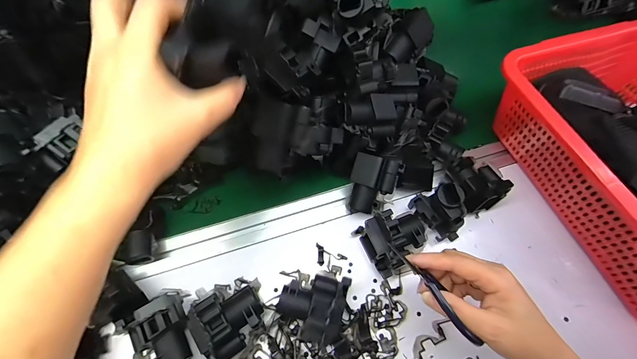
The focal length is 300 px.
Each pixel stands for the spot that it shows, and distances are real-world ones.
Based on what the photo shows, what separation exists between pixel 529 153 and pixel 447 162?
0.106 metres

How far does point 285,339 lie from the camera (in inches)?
12.78

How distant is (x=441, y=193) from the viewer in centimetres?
34.0

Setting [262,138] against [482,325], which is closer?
[482,325]

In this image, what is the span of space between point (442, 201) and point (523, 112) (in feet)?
0.557

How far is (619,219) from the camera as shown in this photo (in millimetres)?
307

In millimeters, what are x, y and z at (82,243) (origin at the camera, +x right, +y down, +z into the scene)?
(-119, 32, 149)

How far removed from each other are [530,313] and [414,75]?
29.6 centimetres

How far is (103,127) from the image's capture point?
0.530 ft

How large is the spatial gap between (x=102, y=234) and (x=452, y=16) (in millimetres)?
763

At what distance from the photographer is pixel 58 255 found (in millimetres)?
143

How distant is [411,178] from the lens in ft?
1.336

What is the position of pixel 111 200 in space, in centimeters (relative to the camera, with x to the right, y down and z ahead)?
(-11.0, 1.1, 15.8)

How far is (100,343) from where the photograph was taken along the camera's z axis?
1.027 feet

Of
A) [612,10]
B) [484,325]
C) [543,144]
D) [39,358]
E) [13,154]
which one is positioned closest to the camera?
[39,358]

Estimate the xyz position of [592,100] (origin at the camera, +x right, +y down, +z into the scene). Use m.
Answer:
(0.359, -0.103, 0.387)

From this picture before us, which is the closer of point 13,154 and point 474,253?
point 13,154

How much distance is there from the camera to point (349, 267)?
0.363 meters

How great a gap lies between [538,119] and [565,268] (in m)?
0.192

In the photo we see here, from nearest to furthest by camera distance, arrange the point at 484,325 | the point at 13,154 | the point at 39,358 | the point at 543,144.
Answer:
the point at 39,358
the point at 484,325
the point at 13,154
the point at 543,144

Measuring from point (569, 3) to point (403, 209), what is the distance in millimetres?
556

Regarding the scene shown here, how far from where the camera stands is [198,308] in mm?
291
